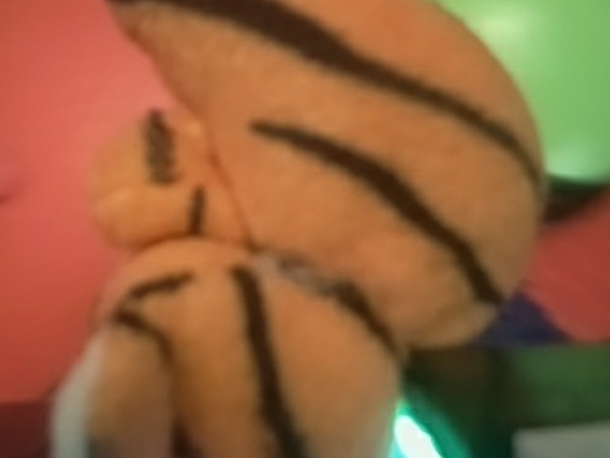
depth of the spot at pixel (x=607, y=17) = 5.3 inches
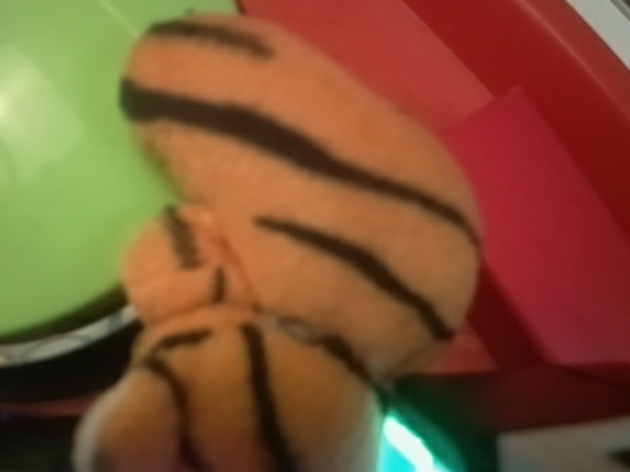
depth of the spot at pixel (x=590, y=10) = 5.1 inches
